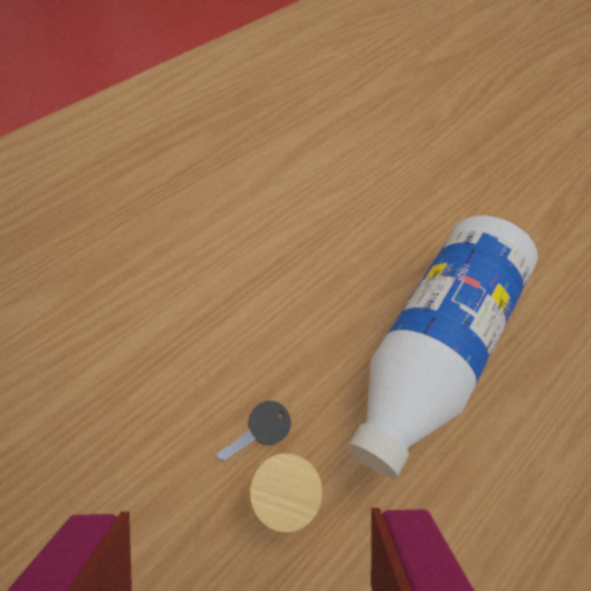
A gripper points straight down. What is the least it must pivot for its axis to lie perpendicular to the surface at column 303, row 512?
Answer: 0 degrees
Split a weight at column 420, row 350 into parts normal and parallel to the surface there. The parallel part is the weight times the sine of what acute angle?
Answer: 27 degrees
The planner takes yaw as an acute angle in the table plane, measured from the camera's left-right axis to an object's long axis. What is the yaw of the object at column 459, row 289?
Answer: 55 degrees
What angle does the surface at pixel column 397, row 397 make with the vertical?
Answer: 53 degrees
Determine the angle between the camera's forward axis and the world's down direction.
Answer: 25 degrees
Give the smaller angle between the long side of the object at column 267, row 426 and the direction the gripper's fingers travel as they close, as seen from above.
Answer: 52 degrees
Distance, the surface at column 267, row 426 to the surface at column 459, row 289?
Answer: 0.14 m
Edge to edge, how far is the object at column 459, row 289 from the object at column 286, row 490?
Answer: 0.02 m
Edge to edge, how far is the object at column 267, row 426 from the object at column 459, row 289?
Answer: 0.04 m
